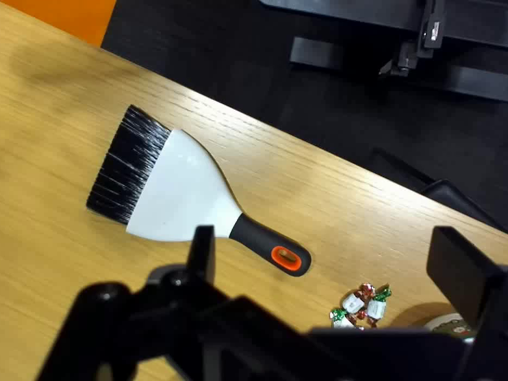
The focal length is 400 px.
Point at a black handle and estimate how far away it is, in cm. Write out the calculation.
Location: (278, 250)
Opposite edges: (234, 224), (308, 268)
Span in pixels = √((308 - 234)² + (268 - 224)²) = 86 px
True span ≈ 10.1 cm
Distance = focal length × true span / span in pixels = 400 × 10.1 / 86 = 47.0 cm
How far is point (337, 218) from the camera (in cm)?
49.1
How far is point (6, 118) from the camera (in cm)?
53.0
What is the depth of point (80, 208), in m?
0.531
